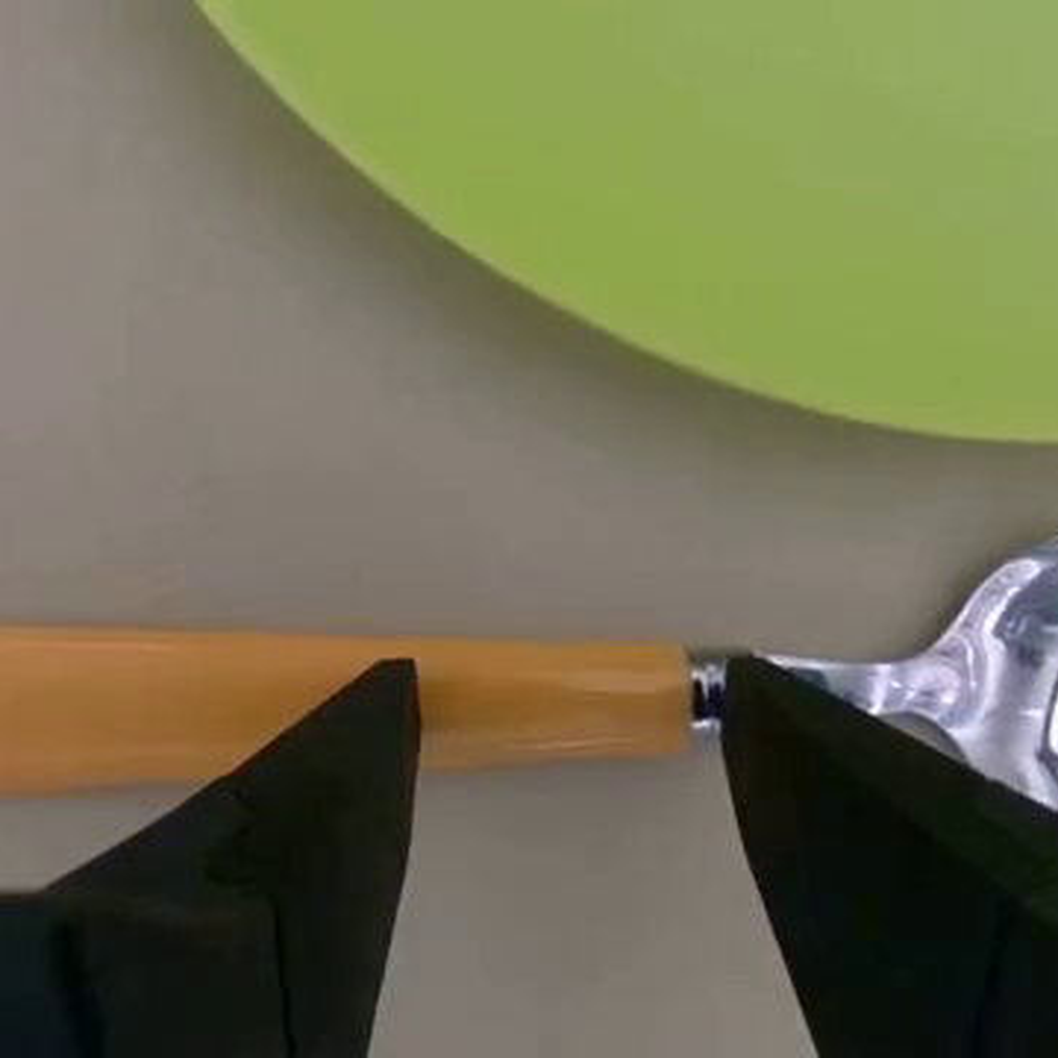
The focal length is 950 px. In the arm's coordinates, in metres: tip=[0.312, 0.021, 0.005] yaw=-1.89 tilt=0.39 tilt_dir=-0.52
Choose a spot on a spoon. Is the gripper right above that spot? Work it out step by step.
Spoon: at (645, 697)
Going straight down, the gripper lands at: (558, 687)
Error right in the image ≈ 0.011 m
Error up in the image ≈ -0.002 m
Image right, in the arm's axes = (cos(yaw), sin(yaw)) = (cos(-1.89), sin(-1.89)) = (-0.314, -0.949)
Image up, in the arm's axes = (-sin(yaw), cos(yaw)) = (0.949, -0.314)
Move = error right × image right + error up × image up = 0.011 × (-0.314, -0.949) + (-0.002) × (0.949, -0.314) = (-0.005, -0.010) m
New position = tip + move = (0.312, 0.021) + (-0.005, -0.010) = (0.307, 0.011) m
Length of the move = √((-0.005)² + (-0.010)²) = 0.011 m
Lined up (within 0.02 m)? 0.011 < 0.02, so yes
